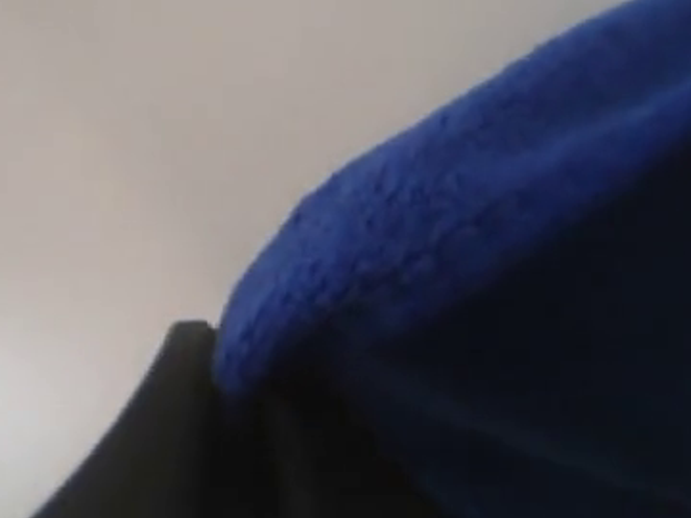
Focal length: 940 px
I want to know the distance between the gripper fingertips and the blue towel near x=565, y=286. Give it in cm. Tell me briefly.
About 5.3 cm.
